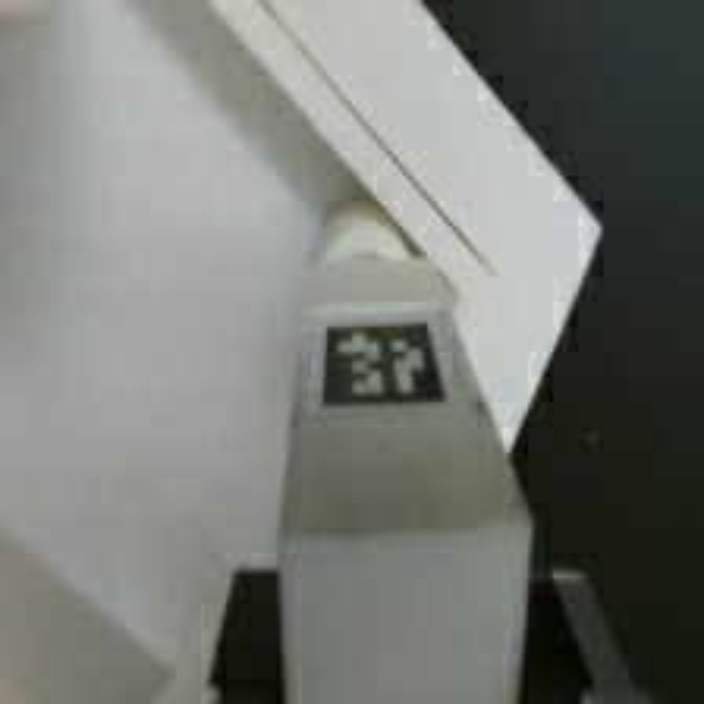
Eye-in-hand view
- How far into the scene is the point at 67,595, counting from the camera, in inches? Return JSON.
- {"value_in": 7.1}
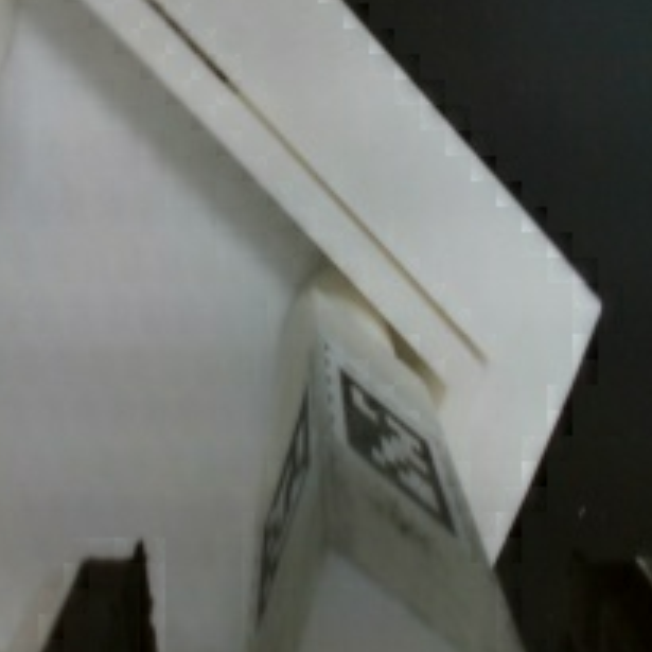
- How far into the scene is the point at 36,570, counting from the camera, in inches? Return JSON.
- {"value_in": 6.3}
